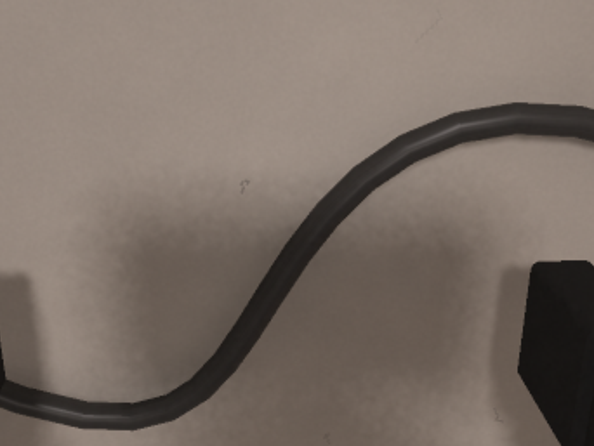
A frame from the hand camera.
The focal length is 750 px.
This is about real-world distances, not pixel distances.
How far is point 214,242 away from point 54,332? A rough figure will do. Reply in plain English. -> The direct distance between point 214,242 and point 54,332 works out to 4 cm.
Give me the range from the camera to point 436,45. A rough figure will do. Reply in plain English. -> Judging by eye, point 436,45 is 12 cm from the camera.
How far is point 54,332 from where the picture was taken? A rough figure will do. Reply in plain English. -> The distance from the camera to point 54,332 is 15 cm.
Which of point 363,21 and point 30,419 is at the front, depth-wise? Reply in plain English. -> Looking at point 363,21 and point 30,419, the camera sits closer to point 363,21.
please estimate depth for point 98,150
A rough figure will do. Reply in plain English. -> The camera depth at point 98,150 is 13 cm.
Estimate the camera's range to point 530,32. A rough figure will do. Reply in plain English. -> The estimated depth of point 530,32 from the camera is 12 cm.
